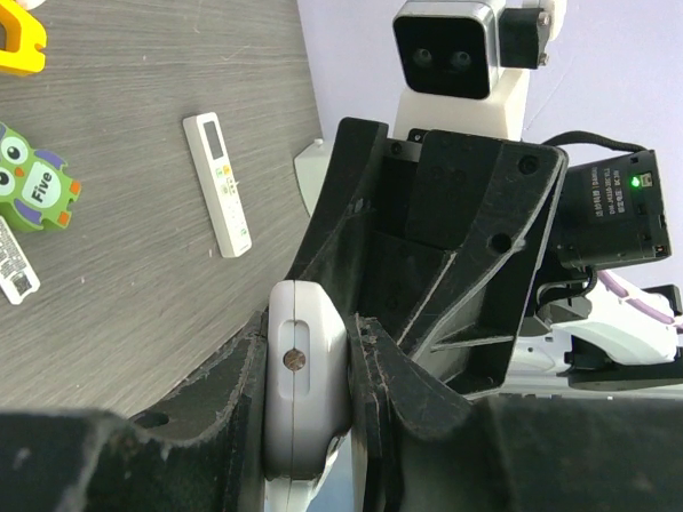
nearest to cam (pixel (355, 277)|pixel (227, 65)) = Pixel (355, 277)
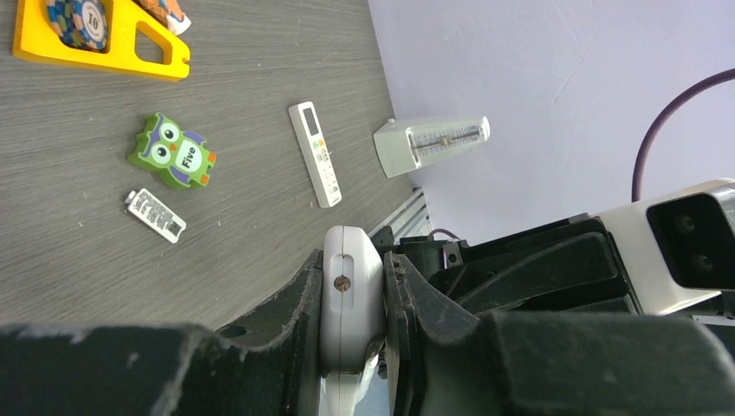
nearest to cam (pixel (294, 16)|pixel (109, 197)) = Pixel (109, 197)
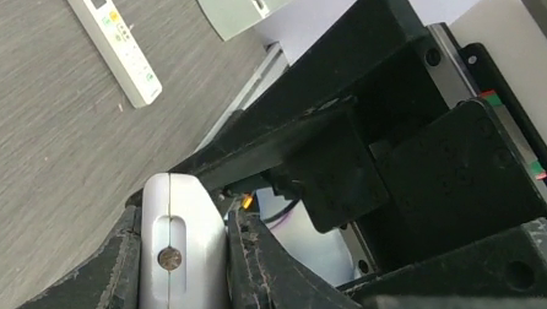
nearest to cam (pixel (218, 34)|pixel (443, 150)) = Pixel (443, 150)
